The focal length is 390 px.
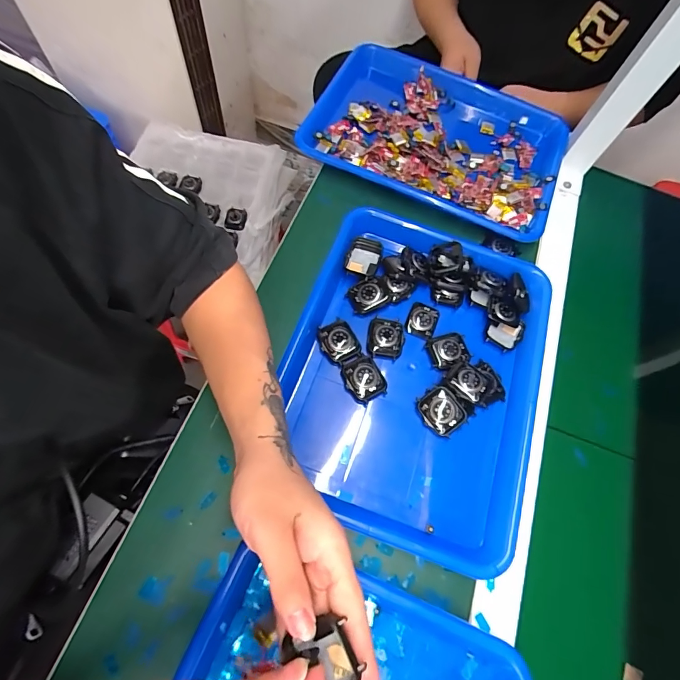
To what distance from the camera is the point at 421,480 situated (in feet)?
1.210

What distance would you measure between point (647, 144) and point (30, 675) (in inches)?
62.92

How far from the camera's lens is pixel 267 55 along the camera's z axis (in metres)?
1.171

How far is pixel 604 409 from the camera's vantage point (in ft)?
2.844

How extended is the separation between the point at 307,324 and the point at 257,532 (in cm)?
23.2

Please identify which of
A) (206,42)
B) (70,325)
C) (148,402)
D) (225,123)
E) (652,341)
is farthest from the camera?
(225,123)

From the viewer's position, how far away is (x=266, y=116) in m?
1.364

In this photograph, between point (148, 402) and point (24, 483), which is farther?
point (148, 402)

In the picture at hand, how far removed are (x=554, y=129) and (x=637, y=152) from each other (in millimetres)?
809

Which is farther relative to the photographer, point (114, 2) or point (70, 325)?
point (114, 2)

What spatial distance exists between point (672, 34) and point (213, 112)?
41.67 inches

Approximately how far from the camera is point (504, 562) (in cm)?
32.5

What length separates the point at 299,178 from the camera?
4.621ft

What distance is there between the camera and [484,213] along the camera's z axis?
0.489m

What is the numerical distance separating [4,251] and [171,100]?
105.0 centimetres

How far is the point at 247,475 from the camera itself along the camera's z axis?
24.3 centimetres

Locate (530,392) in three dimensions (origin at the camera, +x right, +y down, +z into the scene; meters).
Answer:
(0.199, 0.055, 0.406)

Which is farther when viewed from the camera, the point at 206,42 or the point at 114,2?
the point at 206,42

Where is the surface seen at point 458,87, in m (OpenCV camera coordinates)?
(0.171, -0.363, 0.561)

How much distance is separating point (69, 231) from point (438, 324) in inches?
13.34

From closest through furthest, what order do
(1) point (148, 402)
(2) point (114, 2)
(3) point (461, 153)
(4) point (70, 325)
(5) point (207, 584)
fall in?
1. (4) point (70, 325)
2. (5) point (207, 584)
3. (1) point (148, 402)
4. (3) point (461, 153)
5. (2) point (114, 2)

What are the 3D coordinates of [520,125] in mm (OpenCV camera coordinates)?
(259, -308, 560)

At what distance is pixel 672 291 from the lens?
0.652m
